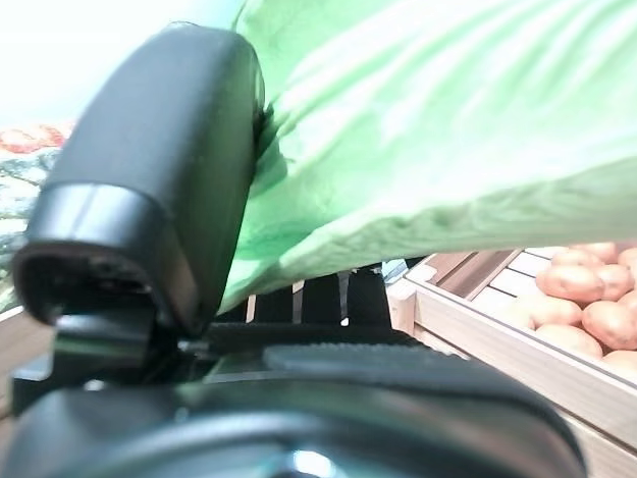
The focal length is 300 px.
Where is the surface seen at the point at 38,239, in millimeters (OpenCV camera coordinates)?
(-39, 0, 40)

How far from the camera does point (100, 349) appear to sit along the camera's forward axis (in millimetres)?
45

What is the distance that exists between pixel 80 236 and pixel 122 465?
0.099 ft

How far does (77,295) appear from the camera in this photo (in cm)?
4.7

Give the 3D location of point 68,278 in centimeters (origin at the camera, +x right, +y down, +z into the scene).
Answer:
(-3.9, 0.6, 4.5)

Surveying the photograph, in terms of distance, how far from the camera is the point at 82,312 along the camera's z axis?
4.6 centimetres

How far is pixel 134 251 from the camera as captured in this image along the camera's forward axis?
43 millimetres

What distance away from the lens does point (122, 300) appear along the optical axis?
4.8 cm

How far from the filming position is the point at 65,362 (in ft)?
0.15

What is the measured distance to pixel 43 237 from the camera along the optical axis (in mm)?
40

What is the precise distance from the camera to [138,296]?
1.91 inches
